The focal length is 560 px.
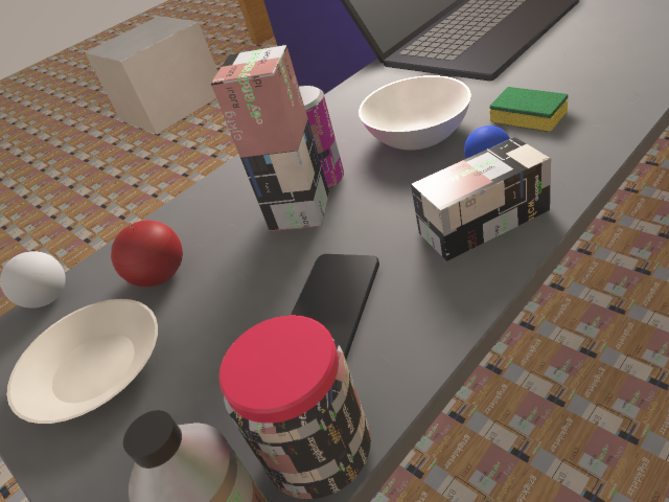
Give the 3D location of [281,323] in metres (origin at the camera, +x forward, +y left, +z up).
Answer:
(0.408, 0.038, -0.053)

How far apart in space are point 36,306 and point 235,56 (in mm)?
371

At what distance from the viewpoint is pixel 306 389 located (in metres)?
0.36

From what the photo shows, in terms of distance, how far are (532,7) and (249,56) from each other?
0.65m

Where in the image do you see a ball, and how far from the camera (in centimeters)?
(32,279), 64.8 centimeters

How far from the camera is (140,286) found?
2.132 feet

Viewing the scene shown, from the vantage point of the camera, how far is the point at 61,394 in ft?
1.86

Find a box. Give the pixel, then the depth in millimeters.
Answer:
(482, 197), 556 millimeters

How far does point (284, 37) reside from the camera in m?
1.89

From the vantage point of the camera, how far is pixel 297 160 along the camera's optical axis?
0.62 meters

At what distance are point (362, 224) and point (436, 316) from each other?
0.17m

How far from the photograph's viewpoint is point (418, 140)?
2.337 ft

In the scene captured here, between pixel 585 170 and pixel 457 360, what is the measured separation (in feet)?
1.00

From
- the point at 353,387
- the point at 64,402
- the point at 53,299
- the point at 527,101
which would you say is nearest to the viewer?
the point at 353,387

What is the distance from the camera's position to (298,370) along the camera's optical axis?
372 millimetres

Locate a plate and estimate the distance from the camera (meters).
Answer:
(82,361), 0.597 meters

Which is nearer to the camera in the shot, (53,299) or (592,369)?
(53,299)

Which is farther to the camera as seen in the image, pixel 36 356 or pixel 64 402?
pixel 36 356

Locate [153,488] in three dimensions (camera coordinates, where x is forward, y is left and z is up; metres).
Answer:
(0.332, 0.106, -0.139)

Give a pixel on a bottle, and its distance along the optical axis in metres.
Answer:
[184, 463], 0.335 metres

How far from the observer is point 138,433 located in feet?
1.09
